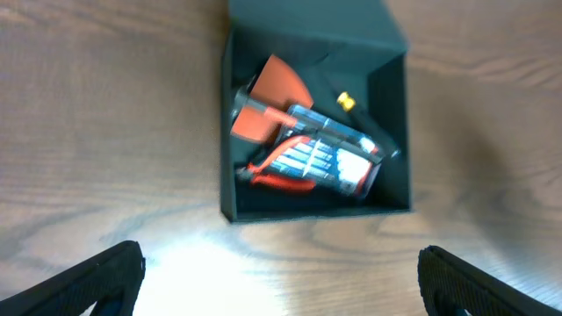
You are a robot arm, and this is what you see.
Is point (460,173) less than 0.6 meters out from the lens?
Answer: yep
Is point (357,14) less than 0.2 meters out from the lens?
Answer: nope
Is point (4,105) less than 0.4 meters out from the lens?
Answer: yep
Is point (128,35) less than 0.5 meters out from the lens?
Answer: yep
Is point (464,186) less than 1 meter out from the lens?
Answer: yep
Is point (523,86) less than 0.2 meters out from the lens?
Answer: nope
